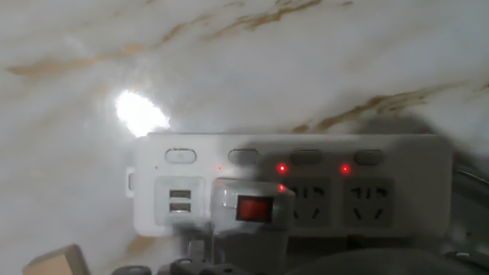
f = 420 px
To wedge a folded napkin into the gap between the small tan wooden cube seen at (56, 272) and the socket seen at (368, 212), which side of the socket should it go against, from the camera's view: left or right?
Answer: left
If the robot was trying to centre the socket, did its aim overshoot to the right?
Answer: no
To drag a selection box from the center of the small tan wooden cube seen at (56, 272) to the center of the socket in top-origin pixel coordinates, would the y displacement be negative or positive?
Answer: negative
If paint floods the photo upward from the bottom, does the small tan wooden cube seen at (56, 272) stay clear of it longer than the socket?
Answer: no
